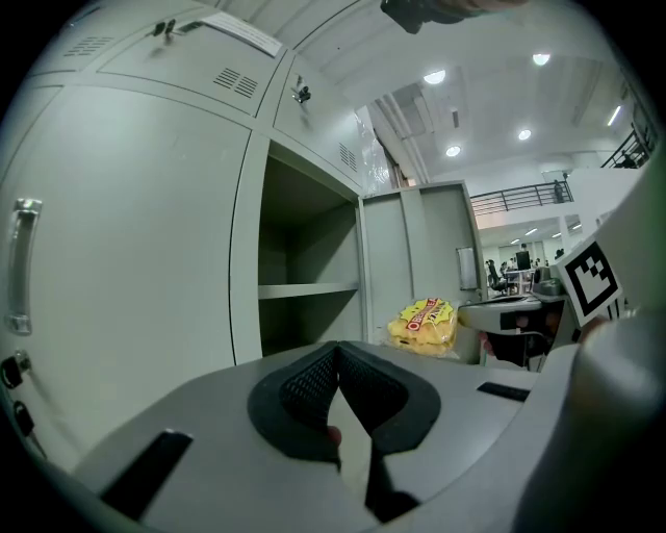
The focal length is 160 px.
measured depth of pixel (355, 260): 0.414 m
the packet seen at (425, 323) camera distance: 0.150 m
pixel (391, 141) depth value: 3.539 m
